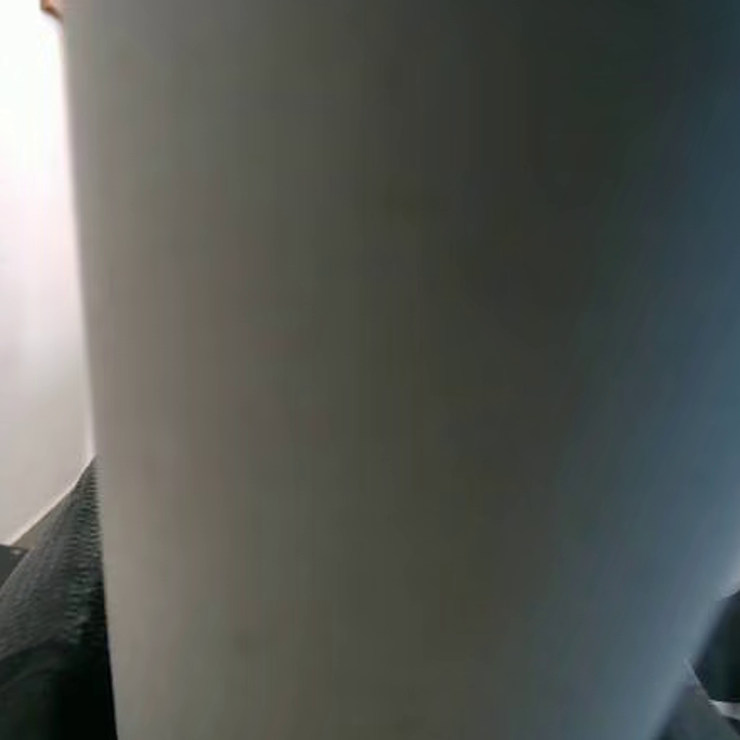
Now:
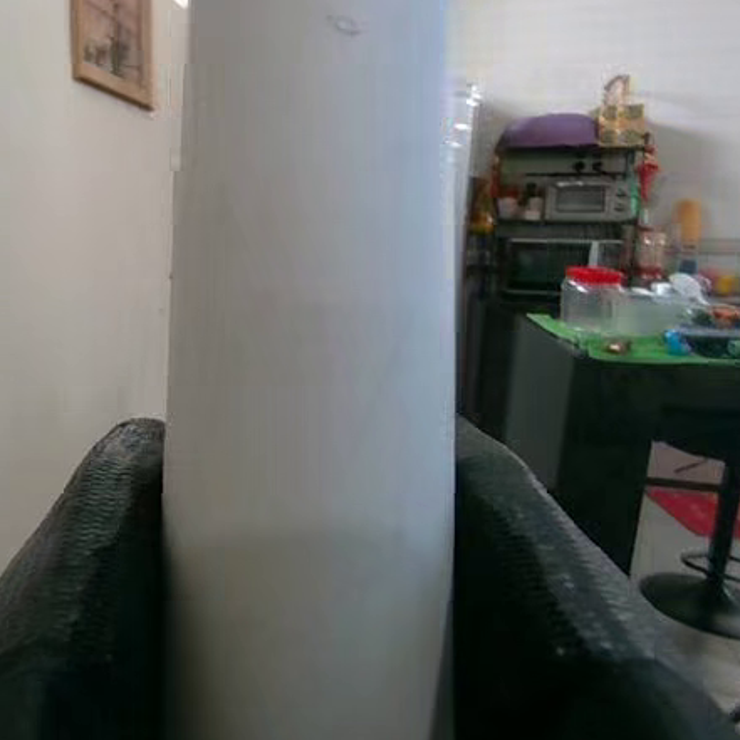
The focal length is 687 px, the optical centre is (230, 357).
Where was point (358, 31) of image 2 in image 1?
out of view
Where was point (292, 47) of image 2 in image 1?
out of view
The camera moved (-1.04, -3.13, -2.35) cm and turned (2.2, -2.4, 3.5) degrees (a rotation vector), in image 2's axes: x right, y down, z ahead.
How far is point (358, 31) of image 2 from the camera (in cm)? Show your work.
Match in image 1: out of view, so can't triangulate
Estimated depth ≈ 6.6 cm
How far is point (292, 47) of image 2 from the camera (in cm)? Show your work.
Match in image 1: out of view, so can't triangulate
Estimated depth ≈ 6.7 cm
